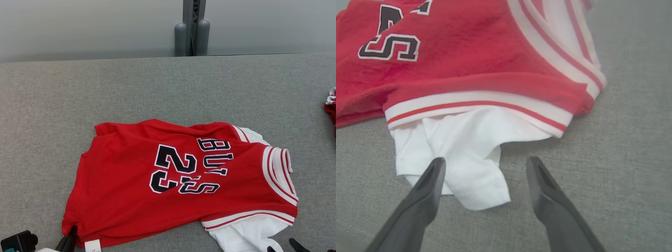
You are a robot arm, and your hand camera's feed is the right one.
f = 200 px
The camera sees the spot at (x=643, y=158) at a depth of 12.1 centimetres.
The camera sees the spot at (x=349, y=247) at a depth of 14.1 centimetres.
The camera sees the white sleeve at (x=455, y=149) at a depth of 12.7 centimetres.
